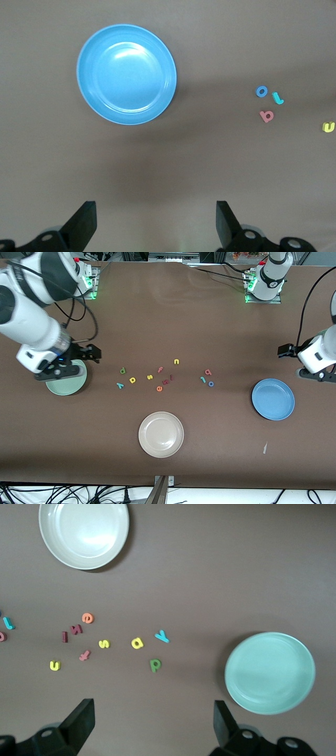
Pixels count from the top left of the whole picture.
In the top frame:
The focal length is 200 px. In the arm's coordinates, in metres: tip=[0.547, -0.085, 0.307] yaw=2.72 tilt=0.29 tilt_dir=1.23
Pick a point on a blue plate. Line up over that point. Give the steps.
Blue plate: pixel (126, 73)
Going straight down, the gripper lands at: (161, 107)
Offset right in the image ≈ -0.070 m
Offset up in the image ≈ 0.071 m
Image right, in the arm's axes = (cos(yaw), sin(yaw)) = (cos(2.72), sin(2.72)) = (-0.912, 0.409)
Image up, in the arm's axes = (-sin(yaw), cos(yaw)) = (-0.409, -0.912)
Move = offset right * image right + offset up * image up = -0.070 * (-0.912, 0.409) + 0.071 * (-0.409, -0.912) = (0.035, -0.093) m
Target = tip + move = (0.547, -0.085) + (0.035, -0.093) = (0.582, -0.178) m
Length of the move = sqrt(0.035^2 + (-0.093)^2) = 0.099 m
Lined up already (within 0.02 m)? 0.099 >= 0.02, so no
